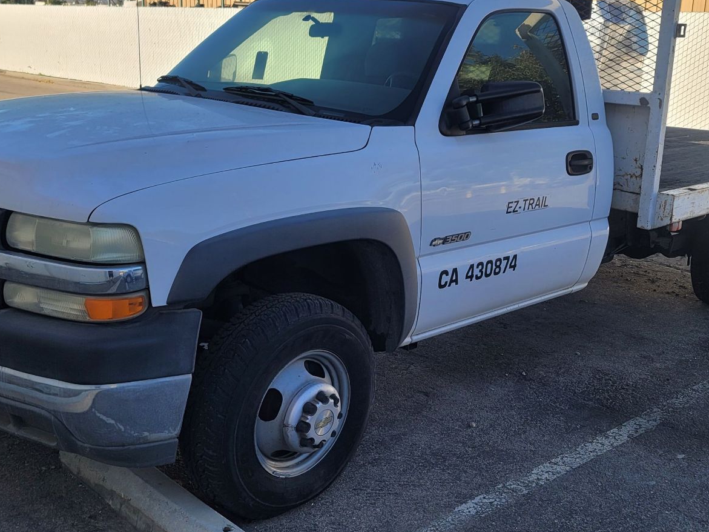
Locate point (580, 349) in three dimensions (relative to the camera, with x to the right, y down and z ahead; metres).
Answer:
(1.45, 0.54, 5.67)

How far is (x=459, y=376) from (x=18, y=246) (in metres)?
2.89

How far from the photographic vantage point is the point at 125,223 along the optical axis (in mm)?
2820

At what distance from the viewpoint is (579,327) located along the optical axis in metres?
6.12

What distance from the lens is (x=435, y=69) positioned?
3900mm

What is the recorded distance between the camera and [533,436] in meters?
4.39

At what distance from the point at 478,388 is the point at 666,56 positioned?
210 cm

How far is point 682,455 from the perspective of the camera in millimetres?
4234

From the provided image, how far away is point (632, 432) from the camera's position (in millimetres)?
4469

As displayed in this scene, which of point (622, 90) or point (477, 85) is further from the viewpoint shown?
point (622, 90)

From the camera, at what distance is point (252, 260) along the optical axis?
123 inches

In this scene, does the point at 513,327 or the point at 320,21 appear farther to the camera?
the point at 513,327

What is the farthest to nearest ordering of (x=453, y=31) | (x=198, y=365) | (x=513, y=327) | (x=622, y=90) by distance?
1. (x=513, y=327)
2. (x=622, y=90)
3. (x=453, y=31)
4. (x=198, y=365)

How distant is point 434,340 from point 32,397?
10.5 ft

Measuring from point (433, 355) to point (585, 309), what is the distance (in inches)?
64.5

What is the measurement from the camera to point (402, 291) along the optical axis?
379 centimetres

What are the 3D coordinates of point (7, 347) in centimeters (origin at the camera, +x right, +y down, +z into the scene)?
(-111, 26, 290)

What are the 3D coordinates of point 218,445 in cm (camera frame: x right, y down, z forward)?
(-48, 63, 317)

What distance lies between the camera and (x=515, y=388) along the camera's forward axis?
500 cm

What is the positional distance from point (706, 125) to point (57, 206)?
47.8 feet

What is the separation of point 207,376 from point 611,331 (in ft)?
12.2

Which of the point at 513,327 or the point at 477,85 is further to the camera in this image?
the point at 513,327

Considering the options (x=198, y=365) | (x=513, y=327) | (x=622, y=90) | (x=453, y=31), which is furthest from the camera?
(x=513, y=327)
